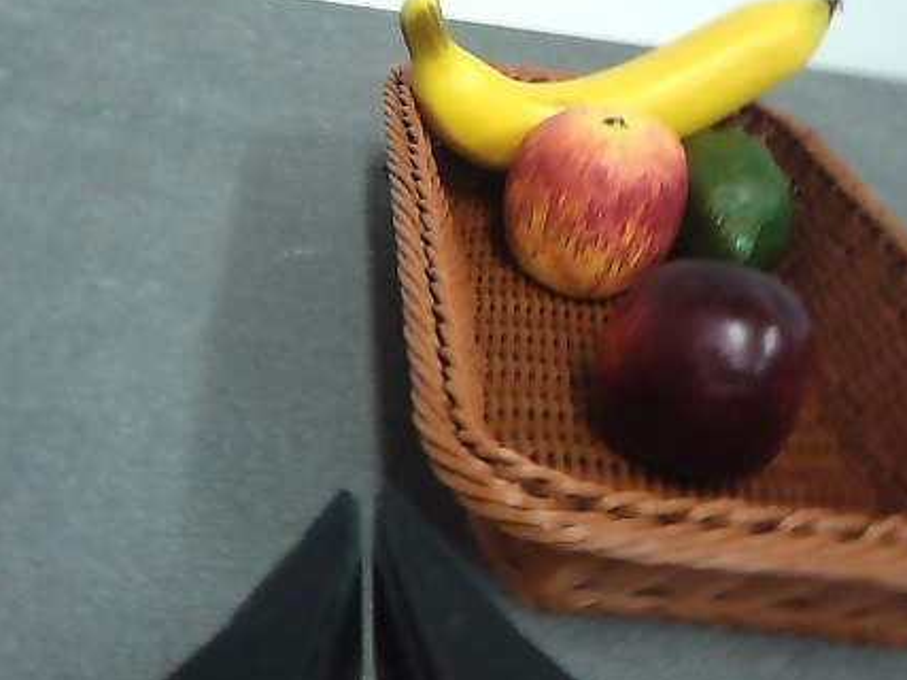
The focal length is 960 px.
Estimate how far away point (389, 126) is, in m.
0.374
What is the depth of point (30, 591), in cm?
24.4
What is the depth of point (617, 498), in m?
0.217
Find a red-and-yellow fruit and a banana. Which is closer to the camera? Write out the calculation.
Red-and-yellow fruit: at (595, 190), depth ≈ 35.0 cm
Banana: at (695, 81), depth ≈ 41.4 cm
Depths: 35.0 < 41.4
Closer: red-and-yellow fruit
